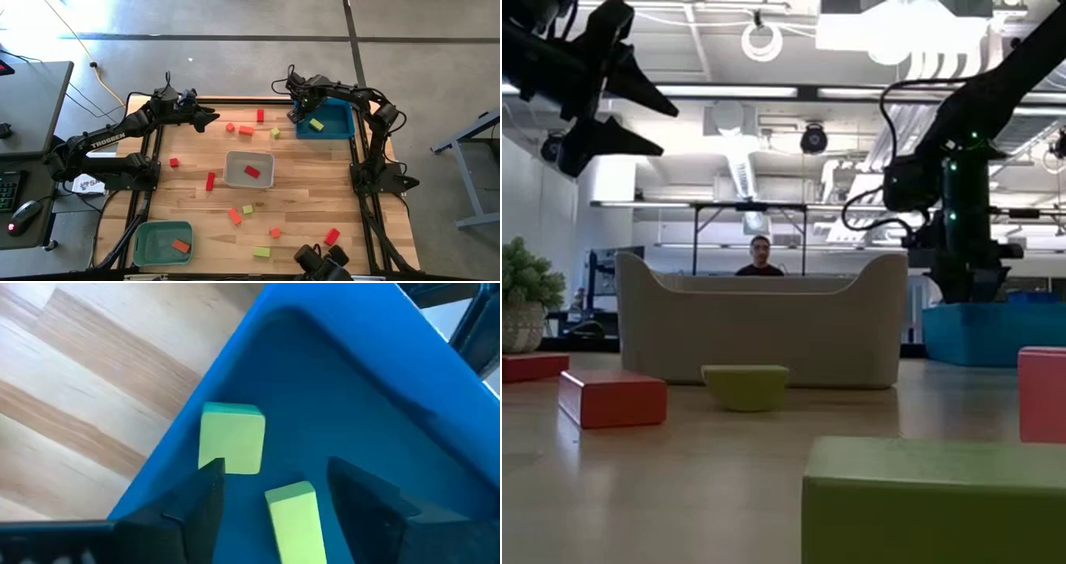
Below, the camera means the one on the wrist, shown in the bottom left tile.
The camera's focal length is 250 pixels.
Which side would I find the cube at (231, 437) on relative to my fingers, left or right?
left
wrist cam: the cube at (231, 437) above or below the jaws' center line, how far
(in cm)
up: 0.9 cm
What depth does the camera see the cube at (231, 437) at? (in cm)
11.6 cm
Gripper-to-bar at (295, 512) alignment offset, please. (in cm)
right: 1.4 cm and down: 4.5 cm
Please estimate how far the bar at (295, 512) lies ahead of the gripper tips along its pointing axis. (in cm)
2.6 cm
